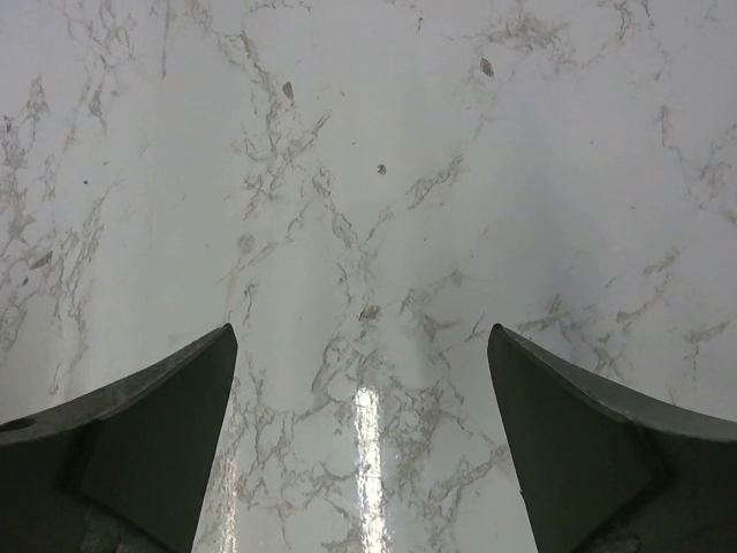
Query: Is point (130, 348) further back in the scene than point (553, 477)?
Result: yes
Query: Can you estimate how far point (47, 256) is from point (348, 135)? In centimetres, please. Number only.
Result: 26.3
Query: Would you say point (348, 135) lies more than 60 cm from where the camera is?
Result: no
Query: Which one's further back, point (464, 63) or point (196, 159)?
Result: point (196, 159)
Query: depth check: point (434, 464) beyond point (47, 256)?
Result: no
